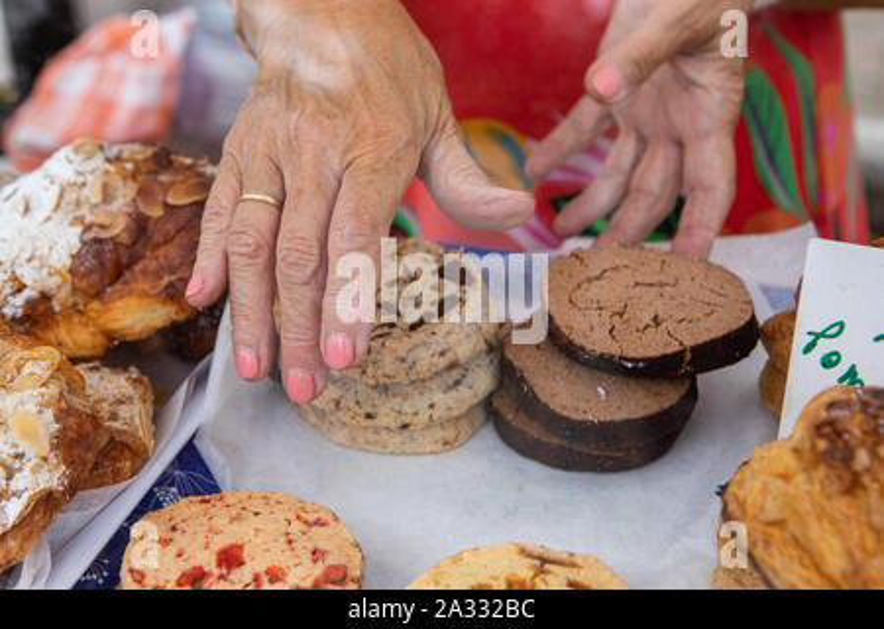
distance the stack of chocolate cookies at pixel <619, 356> and the chocolate cookie at pixel <649, 311>
Answer: 30 mm.
distance the spot at <183, 392> and the spot at <698, 109>
Answer: 269 mm.
distance the spot at <776, 56> and the spot at <307, 531>
Answer: 396 mm.
Is the spot at <183, 392> at a shallower depth than the spot at <776, 56>?
Answer: Yes.
Is the stack of chocolate cookies at pixel <619, 356> more than 800 mm from where the picture was taken?
Answer: No.
Out of the chocolate cookie at pixel <649, 311> and the spot at <307, 531>, which is closer in?
Answer: The spot at <307, 531>.
The spot at <698, 109> is how far from the camera?
Answer: 557 mm.
